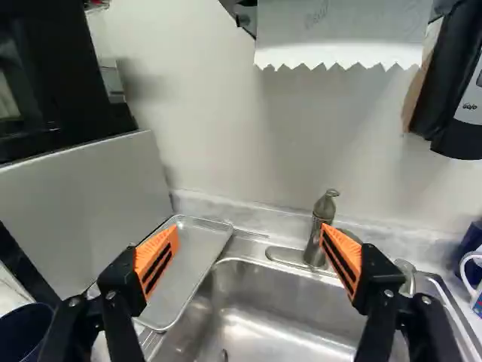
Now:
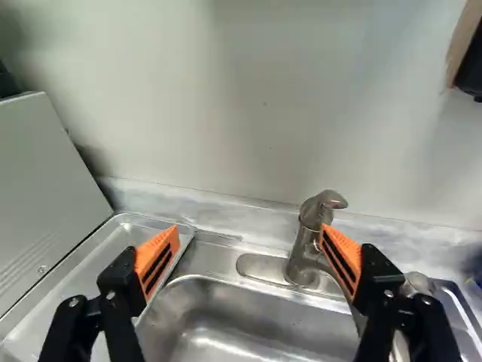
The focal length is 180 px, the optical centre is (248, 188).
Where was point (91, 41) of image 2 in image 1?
[185, 101]
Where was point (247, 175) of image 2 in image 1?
[275, 187]
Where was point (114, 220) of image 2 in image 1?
[172, 220]
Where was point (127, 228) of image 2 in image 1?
[180, 226]
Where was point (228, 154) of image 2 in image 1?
[263, 172]
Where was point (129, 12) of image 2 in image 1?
[213, 88]
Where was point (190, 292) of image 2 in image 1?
[231, 272]
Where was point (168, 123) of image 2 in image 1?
[224, 151]
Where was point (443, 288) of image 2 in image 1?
[428, 278]
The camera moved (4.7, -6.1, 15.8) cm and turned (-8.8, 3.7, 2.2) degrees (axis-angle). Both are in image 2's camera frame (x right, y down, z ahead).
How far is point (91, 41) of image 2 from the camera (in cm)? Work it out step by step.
Same point in image 1: (185, 101)
Lens distortion: too large to triangulate
Depth ~ 29.5 cm
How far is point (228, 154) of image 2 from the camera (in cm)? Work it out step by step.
Same point in image 1: (263, 172)
Lens distortion: small
Without the rotation = (263, 172) rotated by (8.8, -3.7, -2.2) degrees = (250, 143)
Shift in x = 250 - 228 = 22 px
Pixels from centre = 250 - 248 = 2 px
Depth = (focal length * move right - pixels from centre * move ahead) / shift = (180 * 4.7 - 2 * 15.8) / 22 = (846 - 31.6) / 22 = 814.4 / 22 = 37.0 cm
